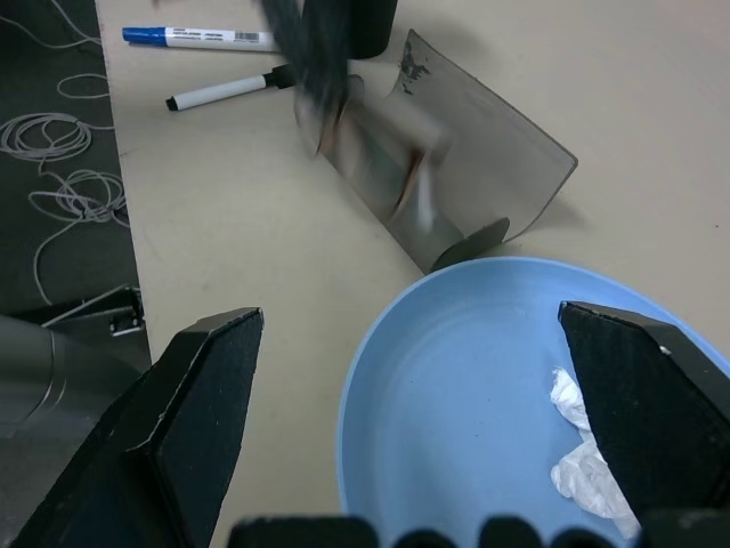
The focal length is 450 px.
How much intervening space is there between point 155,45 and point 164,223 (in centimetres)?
18.0

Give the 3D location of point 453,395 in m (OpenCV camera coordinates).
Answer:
(0.039, 0.054, 0.196)

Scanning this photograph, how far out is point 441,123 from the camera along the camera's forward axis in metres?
0.305

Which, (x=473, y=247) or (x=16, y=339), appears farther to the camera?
(x=16, y=339)

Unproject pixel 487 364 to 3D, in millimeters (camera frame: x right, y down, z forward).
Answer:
(57, 43, 206)

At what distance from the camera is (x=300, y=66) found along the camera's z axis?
0.176 metres

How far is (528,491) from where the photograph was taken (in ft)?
0.582

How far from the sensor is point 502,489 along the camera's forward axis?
17.8cm

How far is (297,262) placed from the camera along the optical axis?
0.238 metres

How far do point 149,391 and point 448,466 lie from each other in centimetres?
14.6

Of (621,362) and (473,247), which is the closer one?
(621,362)

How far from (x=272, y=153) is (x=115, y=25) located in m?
0.192

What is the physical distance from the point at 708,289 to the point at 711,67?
0.266 metres

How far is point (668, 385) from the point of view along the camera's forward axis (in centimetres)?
6.9

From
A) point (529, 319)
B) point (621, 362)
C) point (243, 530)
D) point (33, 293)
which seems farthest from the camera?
point (33, 293)

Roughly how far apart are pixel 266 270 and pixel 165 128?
5.16 inches

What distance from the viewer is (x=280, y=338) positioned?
0.693 ft

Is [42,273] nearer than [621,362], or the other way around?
[621,362]

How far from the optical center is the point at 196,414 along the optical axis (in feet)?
0.221

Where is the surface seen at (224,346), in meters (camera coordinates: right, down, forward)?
(-0.025, 0.013, 0.080)

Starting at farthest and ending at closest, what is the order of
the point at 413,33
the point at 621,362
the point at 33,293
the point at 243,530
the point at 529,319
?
the point at 33,293 > the point at 413,33 > the point at 529,319 > the point at 621,362 > the point at 243,530

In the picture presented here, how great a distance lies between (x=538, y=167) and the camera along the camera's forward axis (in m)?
0.255

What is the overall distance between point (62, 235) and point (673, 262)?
1187 mm
